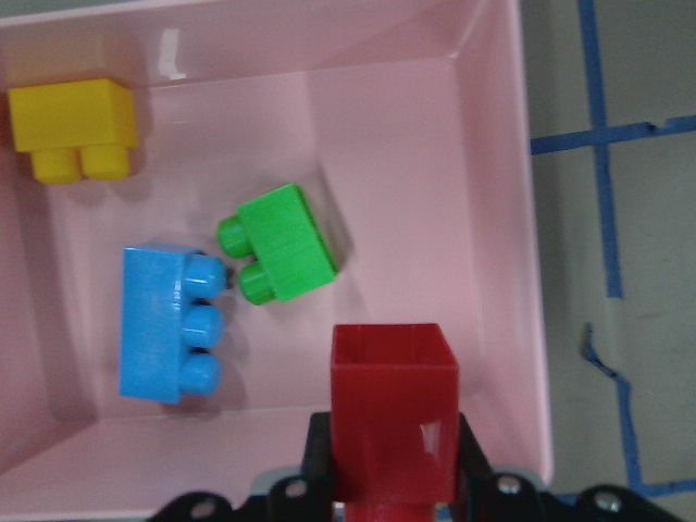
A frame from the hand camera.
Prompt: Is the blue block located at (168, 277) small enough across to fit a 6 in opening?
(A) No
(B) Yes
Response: (B)

